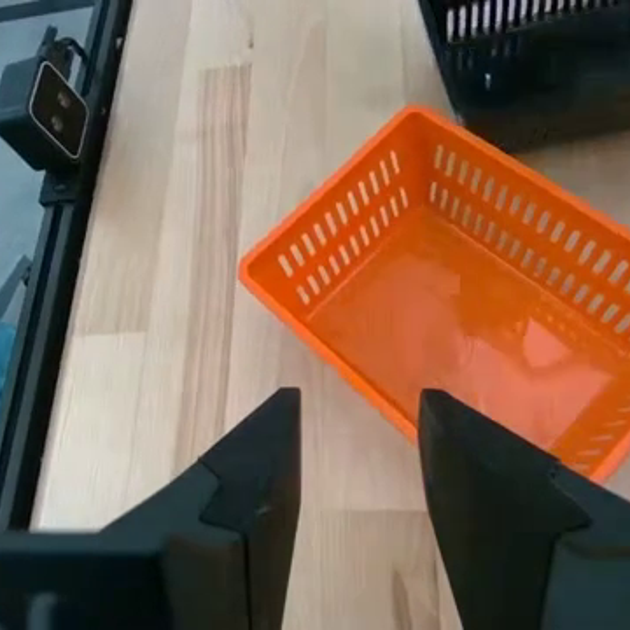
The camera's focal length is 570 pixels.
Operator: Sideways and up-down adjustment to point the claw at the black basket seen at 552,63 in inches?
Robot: right by 4.9 in / up by 3.1 in
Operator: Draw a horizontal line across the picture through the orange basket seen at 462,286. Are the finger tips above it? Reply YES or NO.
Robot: NO
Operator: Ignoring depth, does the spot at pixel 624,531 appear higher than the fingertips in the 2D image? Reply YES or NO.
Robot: NO
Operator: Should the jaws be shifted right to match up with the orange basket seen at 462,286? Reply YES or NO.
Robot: YES
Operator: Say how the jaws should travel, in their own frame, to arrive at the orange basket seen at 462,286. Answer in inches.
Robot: right by 2.6 in / down by 1.1 in / forward by 6.6 in
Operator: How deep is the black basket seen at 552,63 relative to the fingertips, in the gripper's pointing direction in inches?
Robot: 9.7 in
